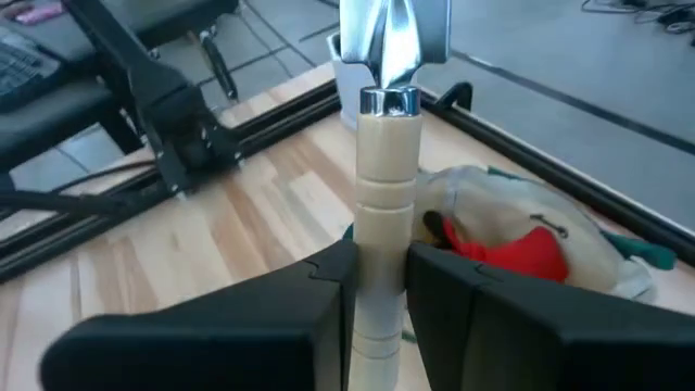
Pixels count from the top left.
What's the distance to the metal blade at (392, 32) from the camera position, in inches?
3.3 inches, roughly.
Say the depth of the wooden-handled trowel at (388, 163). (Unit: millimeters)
86 millimeters.
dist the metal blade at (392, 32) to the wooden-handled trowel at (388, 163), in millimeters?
Straight line: 31 millimeters.
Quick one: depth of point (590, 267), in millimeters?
About 265 millimeters.
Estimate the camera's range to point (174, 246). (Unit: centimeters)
Around 49.0 centimeters.
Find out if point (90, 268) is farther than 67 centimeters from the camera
No
